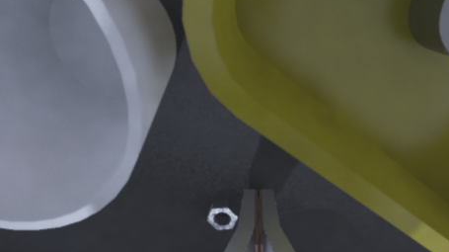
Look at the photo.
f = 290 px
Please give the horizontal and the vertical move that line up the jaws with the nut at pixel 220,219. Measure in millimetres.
left by 23mm and down by 17mm

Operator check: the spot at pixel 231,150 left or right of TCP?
left

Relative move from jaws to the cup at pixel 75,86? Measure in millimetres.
left by 87mm, up by 67mm and forward by 1mm

